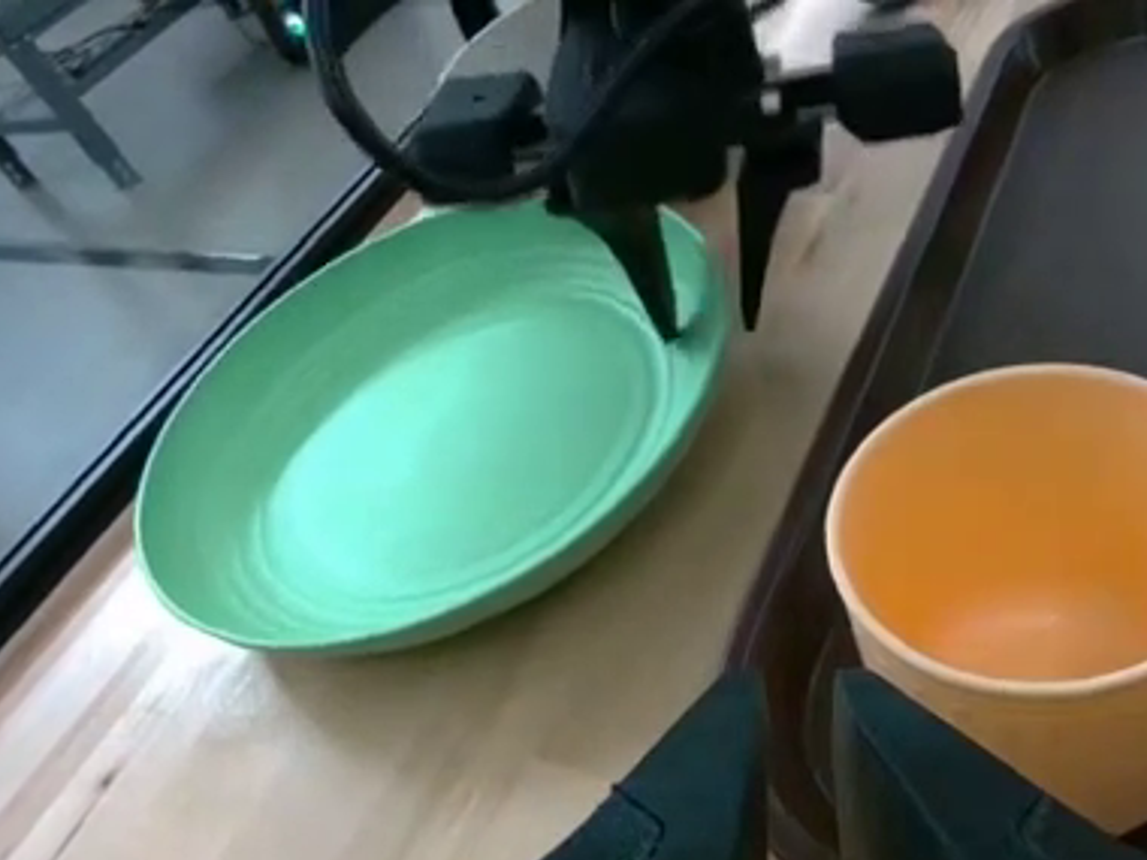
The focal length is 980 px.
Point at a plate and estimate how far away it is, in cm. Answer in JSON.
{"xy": [427, 436], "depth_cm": 42.5}
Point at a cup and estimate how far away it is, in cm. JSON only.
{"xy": [1051, 511], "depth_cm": 24.4}
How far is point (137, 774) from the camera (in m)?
0.353
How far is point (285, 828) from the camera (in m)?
0.319
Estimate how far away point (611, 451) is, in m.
0.386
